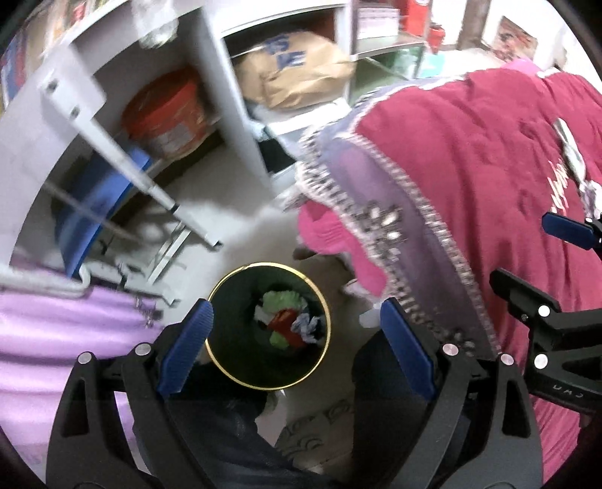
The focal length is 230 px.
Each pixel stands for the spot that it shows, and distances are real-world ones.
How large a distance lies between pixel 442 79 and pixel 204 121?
1.851 ft

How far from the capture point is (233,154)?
847 mm

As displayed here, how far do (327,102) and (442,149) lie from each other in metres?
0.448

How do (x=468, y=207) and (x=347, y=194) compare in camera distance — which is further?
(x=347, y=194)

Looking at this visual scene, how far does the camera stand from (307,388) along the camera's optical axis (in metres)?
0.536

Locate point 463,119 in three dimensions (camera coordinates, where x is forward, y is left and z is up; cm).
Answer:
(18.1, -19.0, 13.6)

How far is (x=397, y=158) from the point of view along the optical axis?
0.589 feet

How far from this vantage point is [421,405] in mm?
174

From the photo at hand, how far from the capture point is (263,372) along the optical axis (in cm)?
43.5

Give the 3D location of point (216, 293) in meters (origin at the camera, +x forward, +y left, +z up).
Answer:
(0.413, 0.149, -0.101)

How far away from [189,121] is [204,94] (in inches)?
4.74

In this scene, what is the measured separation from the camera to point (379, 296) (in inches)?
13.34

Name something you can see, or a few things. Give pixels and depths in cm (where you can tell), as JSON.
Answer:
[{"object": "blue-seated chair", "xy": [98, 211]}, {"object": "brown paper bag", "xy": [297, 72], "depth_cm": 40.0}, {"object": "orange bucket", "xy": [166, 117], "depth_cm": 41.4}, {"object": "maroon blanket", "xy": [470, 169], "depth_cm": 15.6}]

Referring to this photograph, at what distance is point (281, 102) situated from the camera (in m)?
0.401

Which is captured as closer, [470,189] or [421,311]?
[470,189]

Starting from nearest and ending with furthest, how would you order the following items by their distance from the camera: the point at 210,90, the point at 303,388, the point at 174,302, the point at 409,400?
1. the point at 409,400
2. the point at 210,90
3. the point at 303,388
4. the point at 174,302

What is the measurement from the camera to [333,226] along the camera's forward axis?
0.344 m

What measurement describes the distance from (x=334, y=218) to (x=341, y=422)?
430mm
